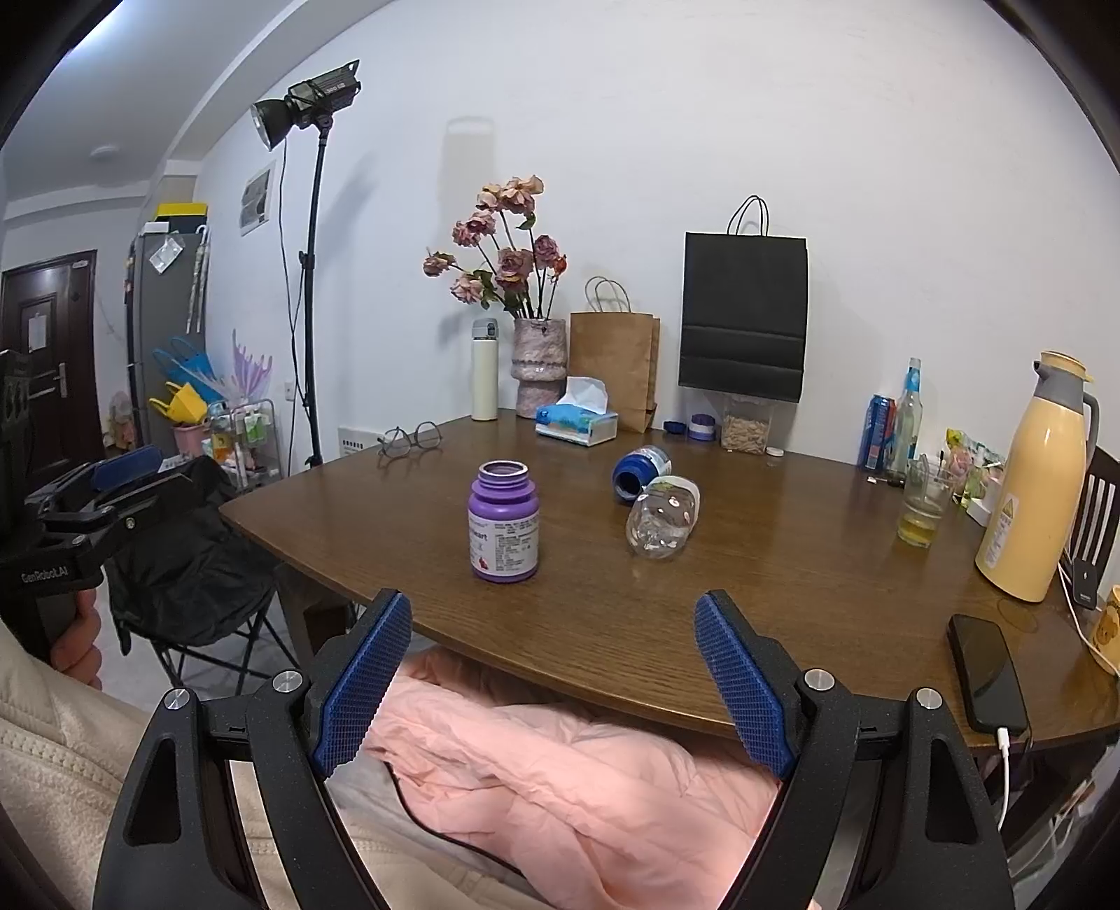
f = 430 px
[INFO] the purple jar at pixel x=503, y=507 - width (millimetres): 59
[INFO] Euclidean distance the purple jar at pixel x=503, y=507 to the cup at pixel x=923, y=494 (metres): 0.55
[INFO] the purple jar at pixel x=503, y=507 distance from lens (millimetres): 354
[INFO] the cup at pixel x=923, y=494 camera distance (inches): 17
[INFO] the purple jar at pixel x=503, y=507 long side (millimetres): 107
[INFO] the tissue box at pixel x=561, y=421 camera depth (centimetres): 82
